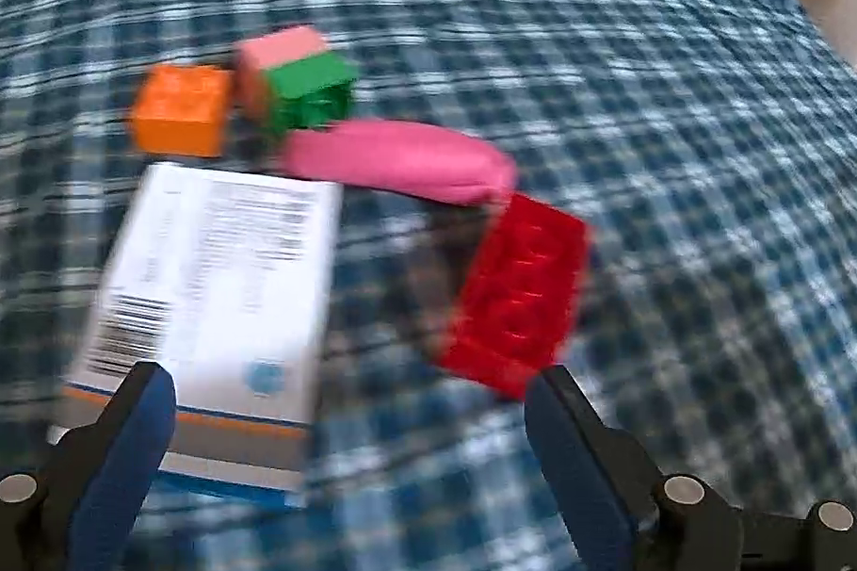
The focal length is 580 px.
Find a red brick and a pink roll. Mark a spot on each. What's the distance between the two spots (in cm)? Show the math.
Red brick: at (520, 298), depth: about 16.9 cm
Pink roll: at (400, 157), depth: about 19.3 cm
Difference across the image: about 5.6 cm
Depth difference = 19.3 - 16.9 = 2.4 cm
Total distance = sqrt(difference across the image^2 + depth difference^2) = sqrt(5.6^2 + 2.4^2) = 6.1 cm
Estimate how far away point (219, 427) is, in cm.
13.4
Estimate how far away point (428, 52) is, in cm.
27.7
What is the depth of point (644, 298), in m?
0.194
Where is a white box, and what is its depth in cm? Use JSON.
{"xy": [217, 313], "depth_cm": 15.5}
